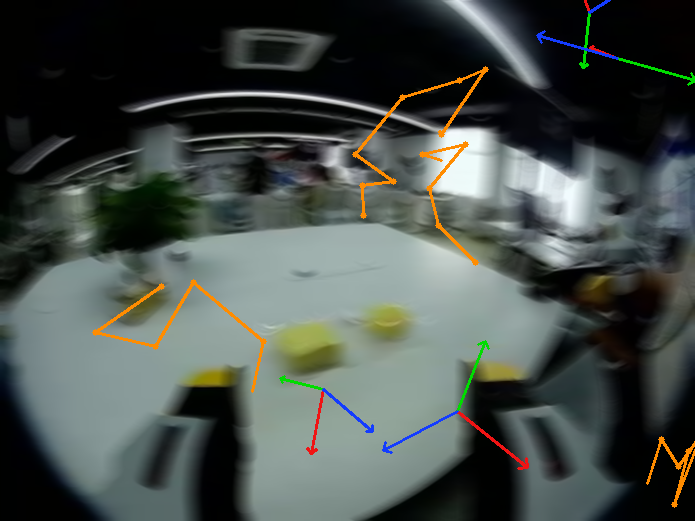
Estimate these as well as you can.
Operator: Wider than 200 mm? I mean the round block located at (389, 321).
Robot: no
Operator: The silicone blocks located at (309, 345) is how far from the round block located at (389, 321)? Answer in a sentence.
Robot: I'd say 168 mm.
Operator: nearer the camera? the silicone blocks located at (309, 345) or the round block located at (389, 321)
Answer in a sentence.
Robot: The nearer one is the silicone blocks.
